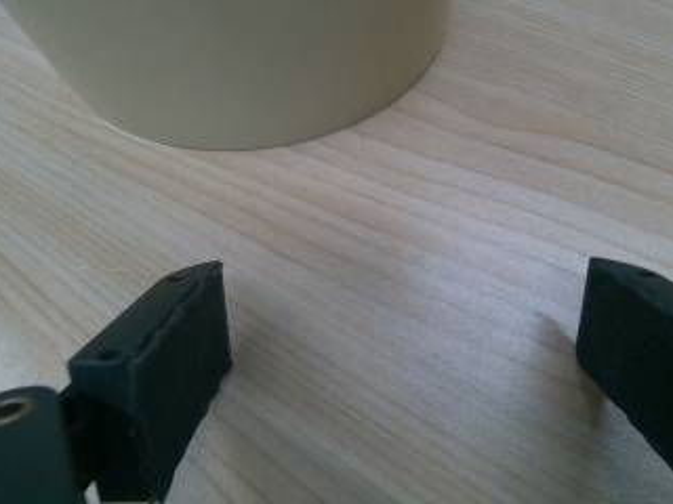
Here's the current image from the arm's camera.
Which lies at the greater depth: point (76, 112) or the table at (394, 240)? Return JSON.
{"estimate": "point (76, 112)"}

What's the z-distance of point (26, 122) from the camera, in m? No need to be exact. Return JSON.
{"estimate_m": 0.14}

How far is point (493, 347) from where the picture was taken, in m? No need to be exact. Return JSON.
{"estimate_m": 0.10}

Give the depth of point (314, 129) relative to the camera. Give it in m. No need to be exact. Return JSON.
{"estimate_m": 0.13}

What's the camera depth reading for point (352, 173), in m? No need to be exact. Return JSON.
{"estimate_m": 0.13}

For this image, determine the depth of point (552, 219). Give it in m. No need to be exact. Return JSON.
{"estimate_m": 0.12}

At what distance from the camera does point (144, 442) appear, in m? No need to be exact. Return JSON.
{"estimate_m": 0.06}

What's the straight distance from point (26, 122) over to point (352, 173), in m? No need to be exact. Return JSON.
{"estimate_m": 0.10}

